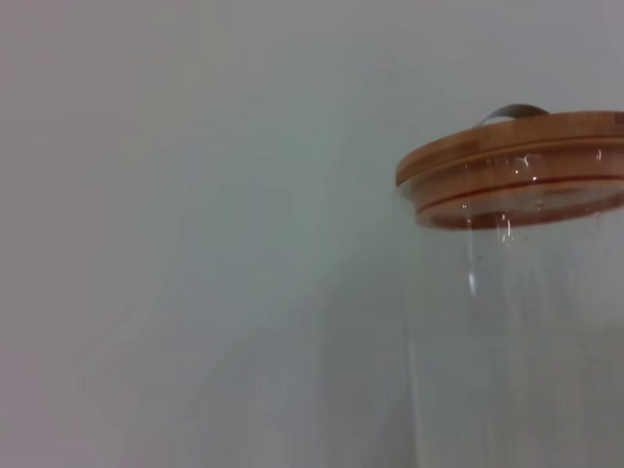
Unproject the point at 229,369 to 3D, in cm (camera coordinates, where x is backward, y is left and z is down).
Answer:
(-44.2, 5.6, 9.8)

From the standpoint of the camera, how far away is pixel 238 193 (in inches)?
18.36

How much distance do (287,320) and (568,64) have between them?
306 mm

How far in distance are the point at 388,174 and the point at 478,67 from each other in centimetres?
11.5

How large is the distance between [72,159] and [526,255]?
34.3 centimetres

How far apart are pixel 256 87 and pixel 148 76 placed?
0.289 ft

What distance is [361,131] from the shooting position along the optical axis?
47.5 cm

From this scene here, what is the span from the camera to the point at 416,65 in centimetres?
48.4

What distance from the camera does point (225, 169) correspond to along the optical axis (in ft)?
1.542

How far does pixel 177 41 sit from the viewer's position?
490 millimetres

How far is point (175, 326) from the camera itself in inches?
17.64

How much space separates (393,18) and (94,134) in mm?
260

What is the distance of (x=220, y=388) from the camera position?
440mm

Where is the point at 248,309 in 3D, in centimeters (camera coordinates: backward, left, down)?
(-45.0, 4.3, 5.5)

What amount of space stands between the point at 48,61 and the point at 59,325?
0.697 ft

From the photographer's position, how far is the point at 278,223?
0.462 metres

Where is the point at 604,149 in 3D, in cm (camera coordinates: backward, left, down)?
(-28.6, -14.3, -4.2)

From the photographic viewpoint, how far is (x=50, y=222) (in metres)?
0.460
